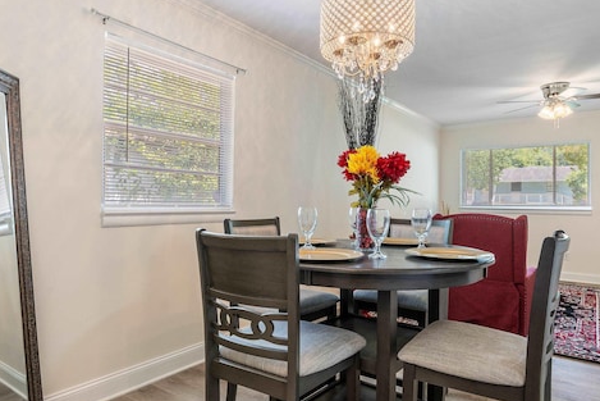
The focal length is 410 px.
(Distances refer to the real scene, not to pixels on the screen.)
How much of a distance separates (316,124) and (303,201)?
78cm

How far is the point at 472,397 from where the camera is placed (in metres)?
2.39

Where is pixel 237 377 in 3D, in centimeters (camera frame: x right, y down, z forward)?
(-22, 63, 149)

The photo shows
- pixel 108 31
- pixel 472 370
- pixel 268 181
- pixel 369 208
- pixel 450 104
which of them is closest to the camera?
pixel 472 370

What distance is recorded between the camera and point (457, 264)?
62.0 inches

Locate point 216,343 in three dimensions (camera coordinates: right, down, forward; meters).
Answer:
(-0.31, 0.53, 1.55)

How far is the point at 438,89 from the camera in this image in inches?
194

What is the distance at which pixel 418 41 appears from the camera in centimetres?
351

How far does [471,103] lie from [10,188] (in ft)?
17.5

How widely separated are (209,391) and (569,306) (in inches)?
172

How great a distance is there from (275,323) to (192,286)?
127 centimetres

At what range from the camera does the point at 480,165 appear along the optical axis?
697cm

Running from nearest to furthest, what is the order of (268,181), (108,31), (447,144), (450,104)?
(108,31) → (268,181) → (450,104) → (447,144)

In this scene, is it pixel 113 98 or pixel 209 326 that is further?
pixel 113 98

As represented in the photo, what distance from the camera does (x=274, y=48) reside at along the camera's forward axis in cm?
350

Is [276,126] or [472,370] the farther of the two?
[276,126]

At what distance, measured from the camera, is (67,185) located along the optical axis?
219 centimetres

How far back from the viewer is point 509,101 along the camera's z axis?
17.8ft

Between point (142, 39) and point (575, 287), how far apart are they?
5.92 meters

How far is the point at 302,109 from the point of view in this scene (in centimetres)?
385

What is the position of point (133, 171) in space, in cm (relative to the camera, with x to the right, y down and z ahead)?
(-102, -18, 254)

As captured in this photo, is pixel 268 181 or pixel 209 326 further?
pixel 268 181

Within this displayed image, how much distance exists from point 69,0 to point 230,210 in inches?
63.7
